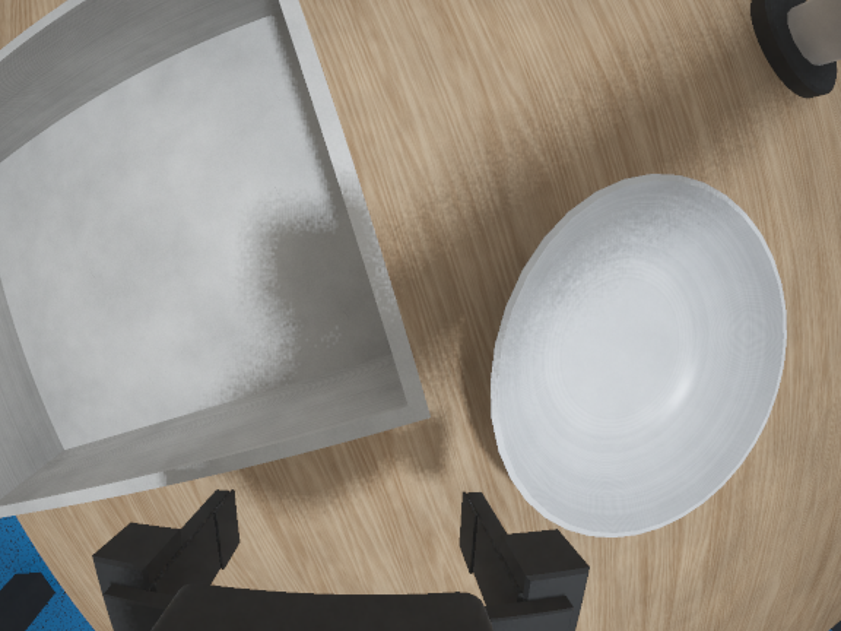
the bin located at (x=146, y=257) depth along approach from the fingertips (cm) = 7
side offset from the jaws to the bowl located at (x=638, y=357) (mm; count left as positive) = -160
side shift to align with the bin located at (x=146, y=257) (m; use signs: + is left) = 0.11
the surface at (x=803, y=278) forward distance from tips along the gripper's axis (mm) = 70
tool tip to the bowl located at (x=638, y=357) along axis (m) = 0.07
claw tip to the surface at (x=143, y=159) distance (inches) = 8
